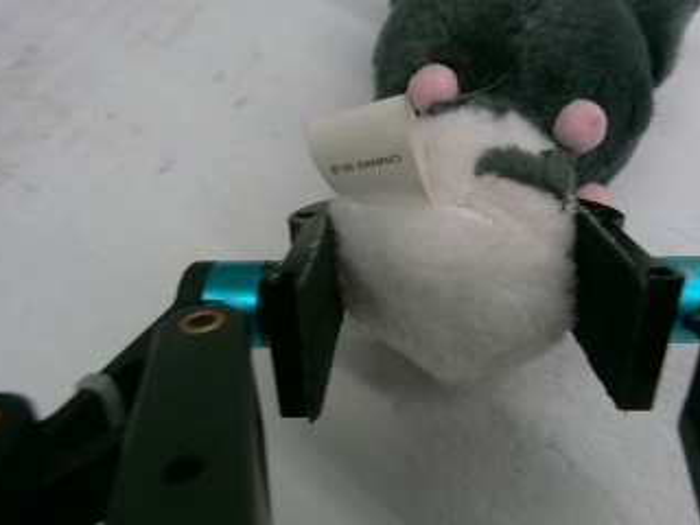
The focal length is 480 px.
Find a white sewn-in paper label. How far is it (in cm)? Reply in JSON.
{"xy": [364, 138], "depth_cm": 8.9}
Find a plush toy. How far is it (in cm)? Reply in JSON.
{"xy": [528, 75], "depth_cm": 10.0}
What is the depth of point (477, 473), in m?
0.11
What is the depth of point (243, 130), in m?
0.15
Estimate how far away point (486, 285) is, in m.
0.09
